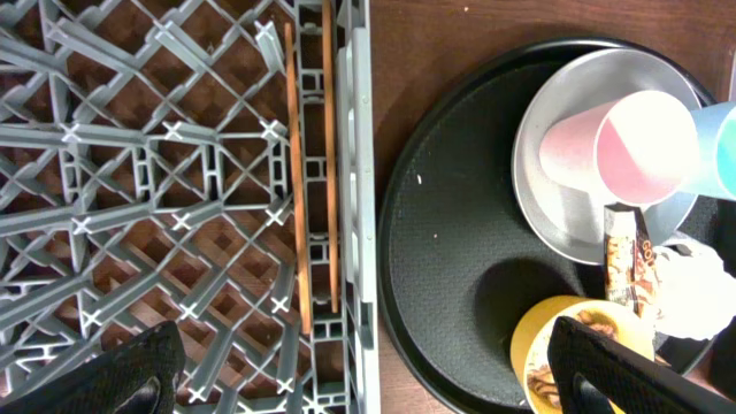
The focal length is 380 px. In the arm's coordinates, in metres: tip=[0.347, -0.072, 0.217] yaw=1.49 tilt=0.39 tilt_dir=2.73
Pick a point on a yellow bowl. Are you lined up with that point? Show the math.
Yellow bowl: pixel (556, 306)
Where the gripper would land: (333, 226)
Error right in the picture ~ 0.197 m
Error up in the picture ~ -0.073 m
Picture right, in the arm's axes = (cos(yaw), sin(yaw)) = (cos(1.49), sin(1.49)) = (0.081, 0.997)
Picture up, in the arm's axes = (-sin(yaw), cos(yaw)) = (-0.997, 0.081)
Move = error right * picture right + error up * picture up = 0.197 * (0.081, 0.997) + (-0.073) * (-0.997, 0.081) = (0.089, 0.190) m
Goal = tip + move = (0.347, -0.072) + (0.089, 0.190) = (0.436, 0.118) m
Distance to move = sqrt(0.089**2 + 0.190**2) = 0.210 m
Lined up (within 0.02 m)? 0.210 >= 0.02, so no
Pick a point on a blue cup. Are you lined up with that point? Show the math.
Blue cup: pixel (711, 183)
Where the gripper would land: (333, 226)
Error right in the picture ~ 0.266 m
Error up in the picture ~ 0.039 m
Picture right, in the arm's axes = (cos(yaw), sin(yaw)) = (cos(1.49), sin(1.49)) = (0.081, 0.997)
Picture up, in the arm's axes = (-sin(yaw), cos(yaw)) = (-0.997, 0.081)
Move = error right * picture right + error up * picture up = 0.266 * (0.081, 0.997) + 0.039 * (-0.997, 0.081) = (-0.017, 0.268) m
Goal = tip + move = (0.347, -0.072) + (-0.017, 0.268) = (0.330, 0.196) m
Distance to move = sqrt((-0.017)**2 + 0.268**2) = 0.269 m
Lined up (within 0.02 m)? 0.269 >= 0.02, so no
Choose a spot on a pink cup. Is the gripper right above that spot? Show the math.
Pink cup: pixel (619, 150)
Where the gripper would land: (333, 226)
Error right in the picture ~ 0.201 m
Error up in the picture ~ 0.061 m
Picture right, in the arm's axes = (cos(yaw), sin(yaw)) = (cos(1.49), sin(1.49)) = (0.081, 0.997)
Picture up, in the arm's axes = (-sin(yaw), cos(yaw)) = (-0.997, 0.081)
Move = error right * picture right + error up * picture up = 0.201 * (0.081, 0.997) + 0.061 * (-0.997, 0.081) = (-0.045, 0.205) m
Goal = tip + move = (0.347, -0.072) + (-0.045, 0.205) = (0.302, 0.133) m
Distance to move = sqrt((-0.045)**2 + 0.205**2) = 0.210 m
Lined up (within 0.02 m)? 0.210 >= 0.02, so no
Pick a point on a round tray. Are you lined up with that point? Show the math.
Round tray: pixel (472, 269)
Where the gripper would land: (333, 226)
Error right in the picture ~ 0.126 m
Error up in the picture ~ -0.044 m
Picture right, in the arm's axes = (cos(yaw), sin(yaw)) = (cos(1.49), sin(1.49)) = (0.081, 0.997)
Picture up, in the arm's axes = (-sin(yaw), cos(yaw)) = (-0.997, 0.081)
Move = error right * picture right + error up * picture up = 0.126 * (0.081, 0.997) + (-0.044) * (-0.997, 0.081) = (0.054, 0.122) m
Goal = tip + move = (0.347, -0.072) + (0.054, 0.122) = (0.401, 0.050) m
Distance to move = sqrt(0.054**2 + 0.122**2) = 0.133 m
Lined up (within 0.02 m)? 0.133 >= 0.02, so no
